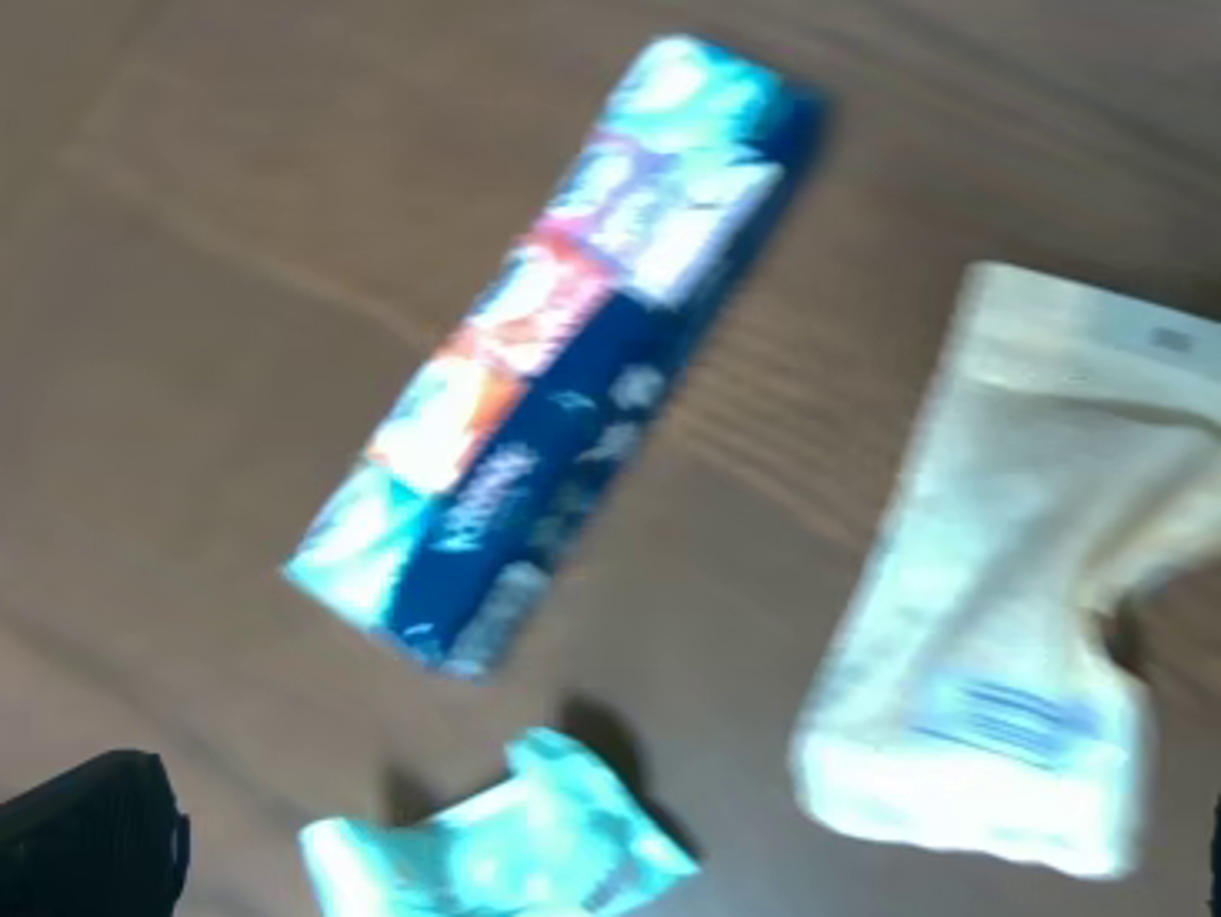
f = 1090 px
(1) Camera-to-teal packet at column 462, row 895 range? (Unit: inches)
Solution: 15.2 inches.
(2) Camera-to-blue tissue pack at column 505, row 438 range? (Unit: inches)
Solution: 15.8 inches.
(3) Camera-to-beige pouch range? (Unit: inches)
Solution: 15.3 inches.
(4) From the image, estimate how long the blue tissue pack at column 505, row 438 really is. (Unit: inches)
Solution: 10.5 inches.
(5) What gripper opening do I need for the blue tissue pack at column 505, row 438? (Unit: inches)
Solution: 3.2 inches.
